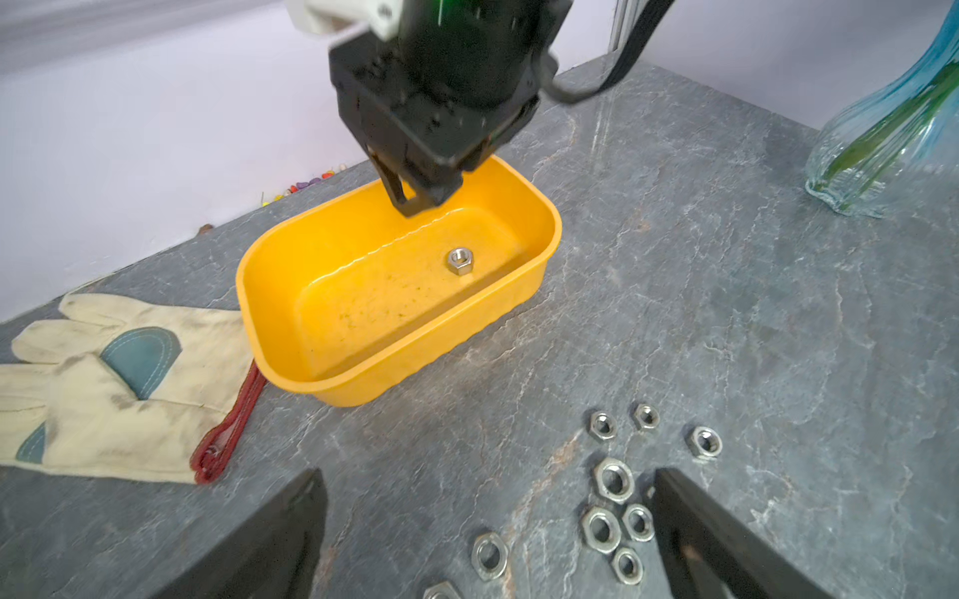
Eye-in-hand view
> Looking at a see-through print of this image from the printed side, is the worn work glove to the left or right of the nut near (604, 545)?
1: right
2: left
2: left
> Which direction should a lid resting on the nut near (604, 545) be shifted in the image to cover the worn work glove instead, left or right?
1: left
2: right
1: left
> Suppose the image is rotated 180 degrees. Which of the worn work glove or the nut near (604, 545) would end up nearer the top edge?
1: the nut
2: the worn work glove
1: the nut
